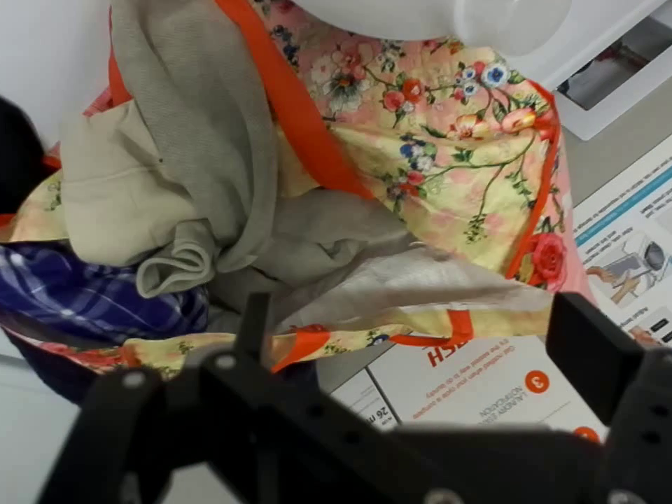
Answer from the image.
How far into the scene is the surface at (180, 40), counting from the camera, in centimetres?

38.6 centimetres.

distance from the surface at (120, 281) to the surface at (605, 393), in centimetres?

34.9 centimetres.

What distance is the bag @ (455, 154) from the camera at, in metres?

0.388 metres.

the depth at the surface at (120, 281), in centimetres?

39.1 centimetres.

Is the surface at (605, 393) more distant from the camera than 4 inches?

Yes.

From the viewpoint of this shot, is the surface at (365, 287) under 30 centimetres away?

No.

